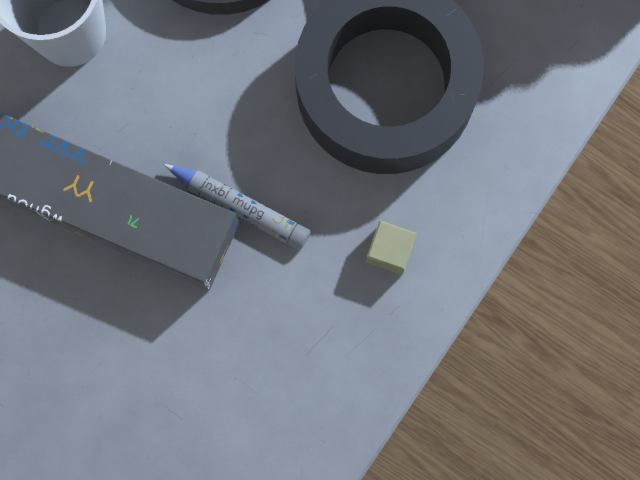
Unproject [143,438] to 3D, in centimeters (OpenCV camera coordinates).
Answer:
(-11.0, 12.3, 90.2)

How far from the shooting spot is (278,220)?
2.979 feet

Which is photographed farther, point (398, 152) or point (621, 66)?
point (621, 66)

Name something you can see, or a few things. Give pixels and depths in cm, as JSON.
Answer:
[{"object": "block", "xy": [391, 247], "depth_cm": 89.4}]

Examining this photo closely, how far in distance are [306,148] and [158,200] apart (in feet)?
0.347

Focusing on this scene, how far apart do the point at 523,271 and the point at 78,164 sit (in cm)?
98.0

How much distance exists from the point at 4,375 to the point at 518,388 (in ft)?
3.158

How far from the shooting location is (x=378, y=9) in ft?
2.947

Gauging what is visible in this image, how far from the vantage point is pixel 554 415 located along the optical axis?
1.755 m

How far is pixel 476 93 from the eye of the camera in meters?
0.885

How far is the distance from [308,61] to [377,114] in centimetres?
6.8

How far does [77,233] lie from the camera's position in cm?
91.8

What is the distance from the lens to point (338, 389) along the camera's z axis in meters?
0.906

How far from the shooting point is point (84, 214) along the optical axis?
0.885 m

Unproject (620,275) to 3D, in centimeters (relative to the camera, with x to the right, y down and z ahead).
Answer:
(36.9, 4.4, 178.0)

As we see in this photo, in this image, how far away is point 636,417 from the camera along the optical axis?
1754mm
